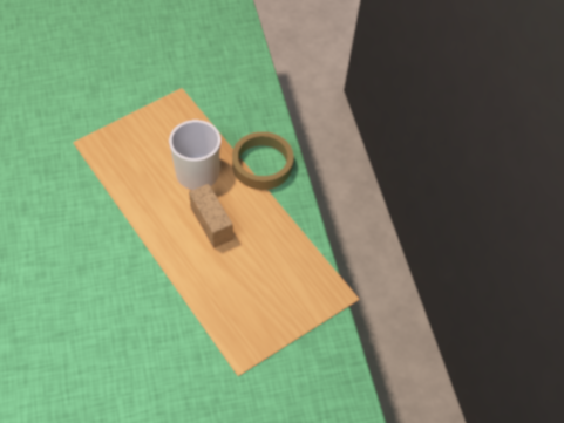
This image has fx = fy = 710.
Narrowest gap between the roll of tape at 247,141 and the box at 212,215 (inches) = 2.2
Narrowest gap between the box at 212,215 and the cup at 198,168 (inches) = 0.8
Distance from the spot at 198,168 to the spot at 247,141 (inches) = 4.5
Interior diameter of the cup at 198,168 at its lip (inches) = 2.7
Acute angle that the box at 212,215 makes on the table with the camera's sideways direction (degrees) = 61
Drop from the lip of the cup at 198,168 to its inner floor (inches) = 2.9
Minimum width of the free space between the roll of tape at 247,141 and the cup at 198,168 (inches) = 0.8
